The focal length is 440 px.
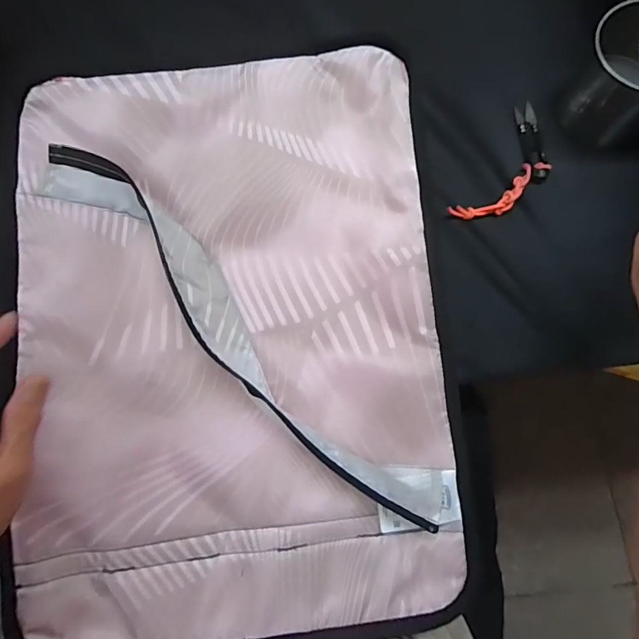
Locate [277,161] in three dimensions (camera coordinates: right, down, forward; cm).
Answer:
(-3.8, -14.4, 39.3)

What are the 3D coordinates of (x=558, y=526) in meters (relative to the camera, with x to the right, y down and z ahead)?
(0.553, 0.474, 1.022)

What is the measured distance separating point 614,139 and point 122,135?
49.9 centimetres

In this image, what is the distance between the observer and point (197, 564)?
0.369 m

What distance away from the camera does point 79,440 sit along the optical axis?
0.364 meters

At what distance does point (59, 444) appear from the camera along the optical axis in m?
0.358

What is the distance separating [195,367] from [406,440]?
0.648 feet

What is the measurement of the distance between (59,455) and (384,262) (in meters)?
0.308

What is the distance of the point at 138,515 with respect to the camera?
0.364 m

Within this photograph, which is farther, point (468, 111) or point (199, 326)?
point (468, 111)

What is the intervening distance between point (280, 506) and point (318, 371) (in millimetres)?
116

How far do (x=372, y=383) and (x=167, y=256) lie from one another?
0.696 feet

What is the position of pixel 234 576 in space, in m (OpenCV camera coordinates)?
(-0.069, 0.209, 0.368)

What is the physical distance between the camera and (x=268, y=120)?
38.8 centimetres

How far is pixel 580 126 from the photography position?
1.502ft

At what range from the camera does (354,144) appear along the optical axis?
39.3 centimetres

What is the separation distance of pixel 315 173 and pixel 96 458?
30.6 cm

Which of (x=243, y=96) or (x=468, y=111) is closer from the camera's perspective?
(x=243, y=96)

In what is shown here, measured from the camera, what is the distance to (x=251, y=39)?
569 mm

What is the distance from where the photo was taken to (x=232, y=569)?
370mm

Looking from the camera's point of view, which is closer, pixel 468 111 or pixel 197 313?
pixel 197 313
